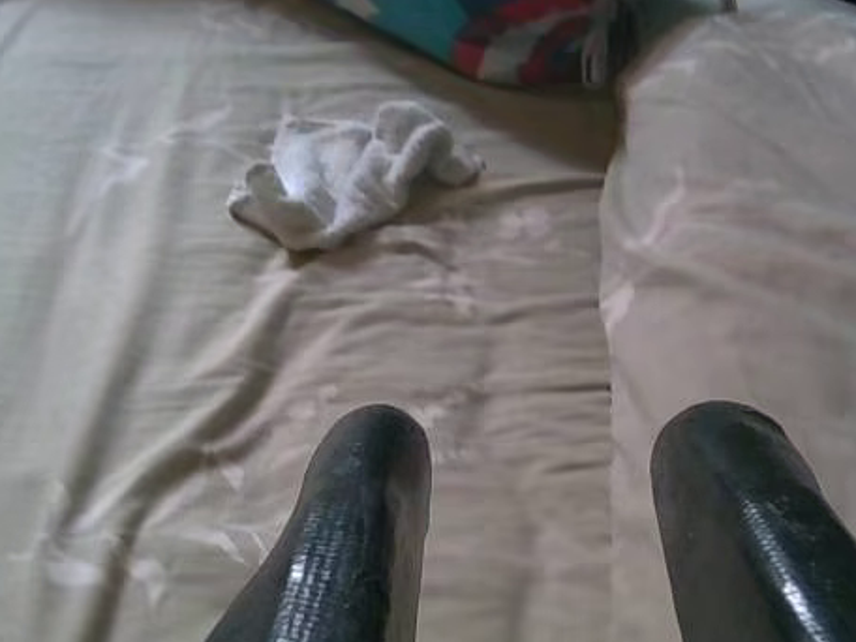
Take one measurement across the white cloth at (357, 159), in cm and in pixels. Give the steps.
True size ≈ 18.0 cm
Edges: (237, 218), (440, 120)
Apparent size = √((440 − 237)² + (218 − 120)²) = 225 px
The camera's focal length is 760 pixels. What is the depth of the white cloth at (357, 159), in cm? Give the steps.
Depth = focal length × true size / apparent size = 760 × 18.0 / 225 = 60.8 cm
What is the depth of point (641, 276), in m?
0.451
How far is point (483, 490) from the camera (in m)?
0.439
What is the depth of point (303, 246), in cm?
56.8
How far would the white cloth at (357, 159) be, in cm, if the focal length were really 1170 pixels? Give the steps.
Depth = focal length × true size / apparent size = 1170 × 18.0 / 225 = 93.6 cm
